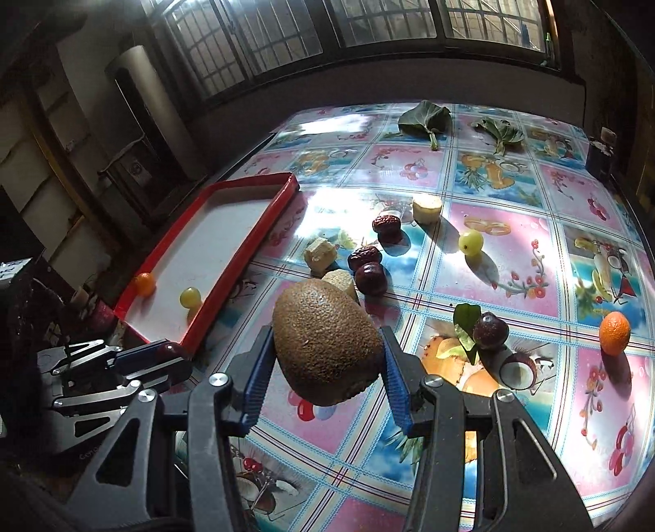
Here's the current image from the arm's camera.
The camera is separated from the spot at column 527, row 271 by eighteen centimetres.
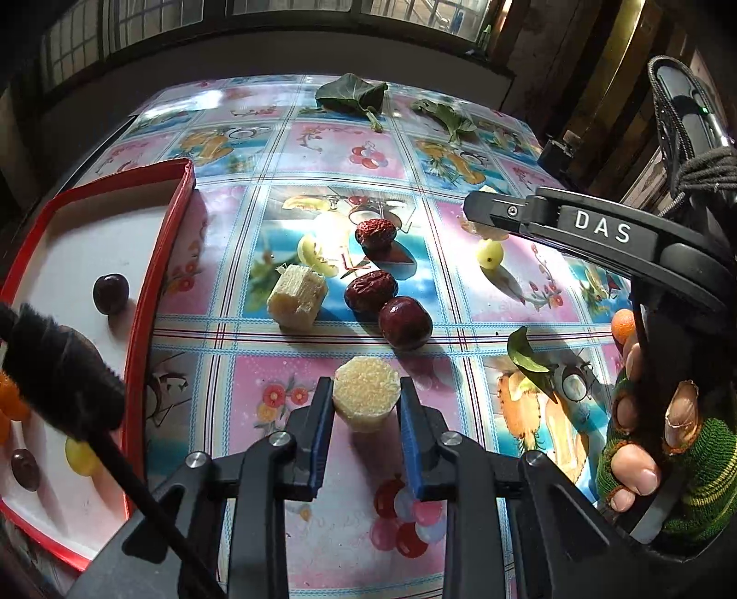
The camera is separated from the spot at column 320, row 353 by fifteen centimetres.
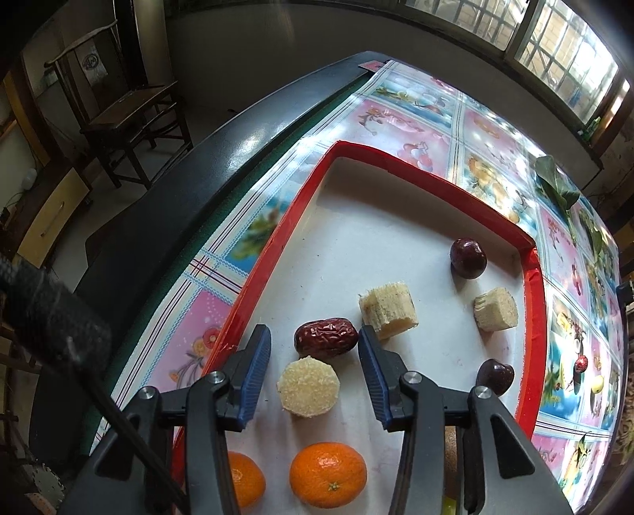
The camera is separated from the spot at column 254, row 432 by ten centimetres.
